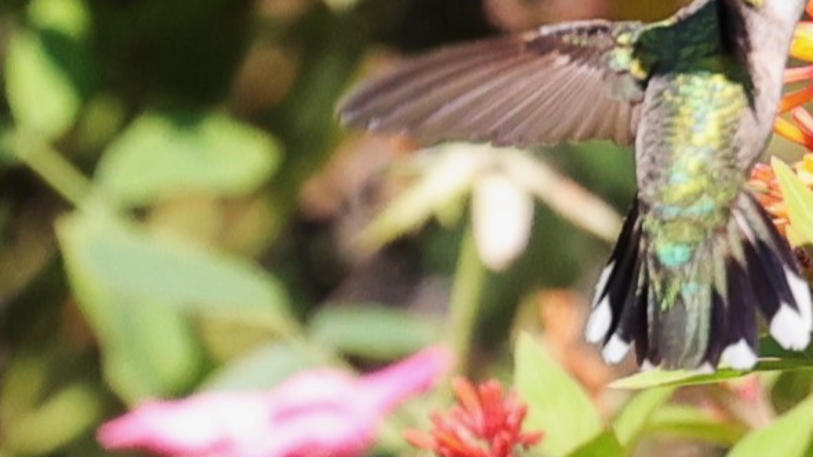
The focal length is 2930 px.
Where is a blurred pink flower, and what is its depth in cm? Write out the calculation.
Position in the image: (277, 426)
Endpoints: (104, 446), (451, 366)
Span in the image = √((451 - 104)² + (446 - 366)²) = 356 px
Physical span ≈ 6.4 cm
Depth = focal length × physical span / span in the image = 2930 × 6.4 / 356 = 52.7 cm
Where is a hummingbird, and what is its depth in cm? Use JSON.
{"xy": [664, 121], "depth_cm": 45.2}
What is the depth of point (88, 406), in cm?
68.1
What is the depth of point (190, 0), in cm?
67.9
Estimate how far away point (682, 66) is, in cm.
45.6
